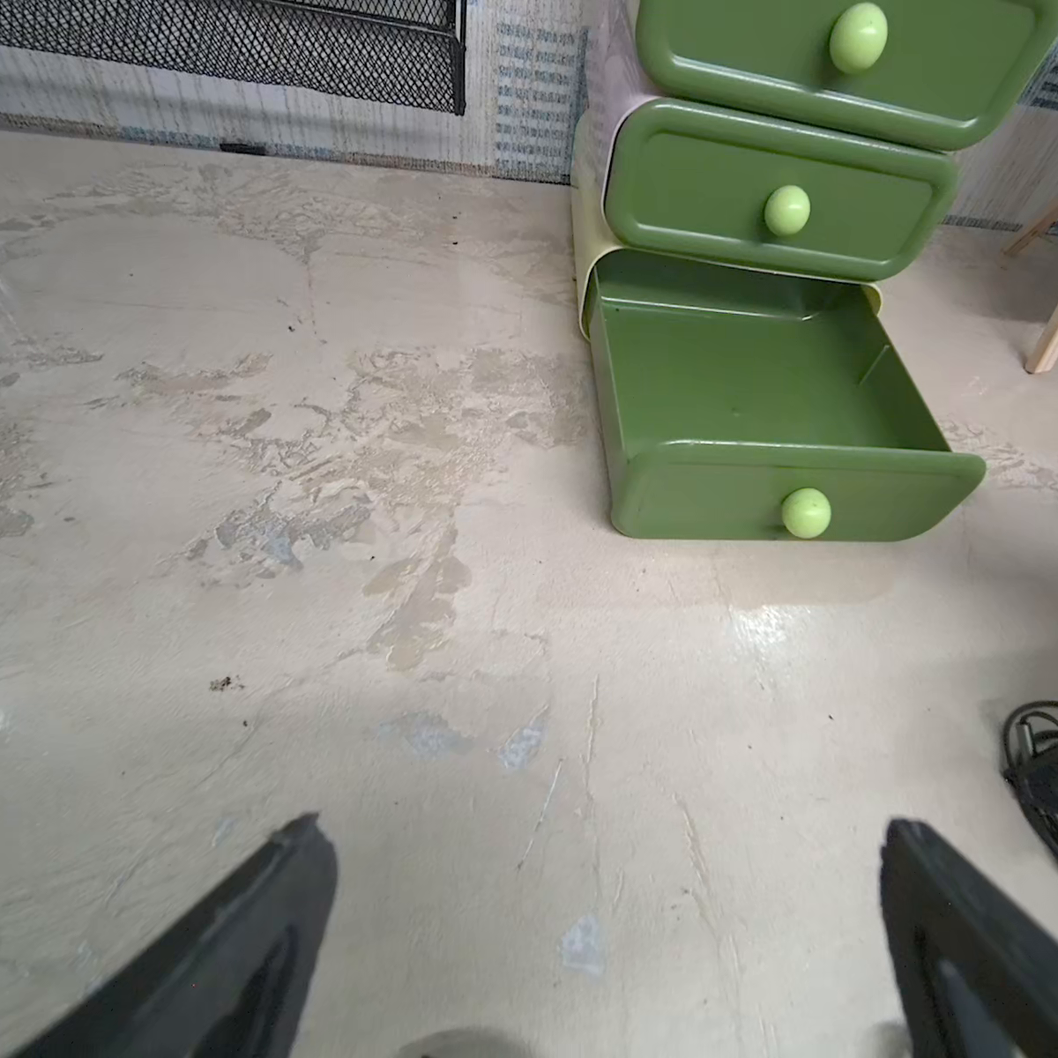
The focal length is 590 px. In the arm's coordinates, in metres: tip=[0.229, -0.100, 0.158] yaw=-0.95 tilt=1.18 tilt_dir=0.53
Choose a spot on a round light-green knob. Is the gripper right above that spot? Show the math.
Round light-green knob: pixel (848, 38)
Spot straight below the gripper: (528, 955)
Offset right in the image ≈ 0.096 m
Offset up in the image ≈ 0.288 m
Image right, in the arm's axes = (cos(yaw), sin(yaw)) = (cos(-0.95), sin(-0.95)) = (0.582, -0.813)
Image up, in the arm's axes = (-sin(yaw), cos(yaw)) = (0.813, 0.582)
Move = offset right × image right + offset up × image up = 0.096 × (0.582, -0.813) + 0.288 × (0.813, 0.582) = (0.290, 0.090) m
Goal = tip + move = (0.229, -0.100) + (0.290, 0.090) = (0.519, -0.010) m
Distance to move = √(0.290² + 0.090²) = 0.304 m
Lined up (within 0.02 m)? 0.304 ≥ 0.02, so no
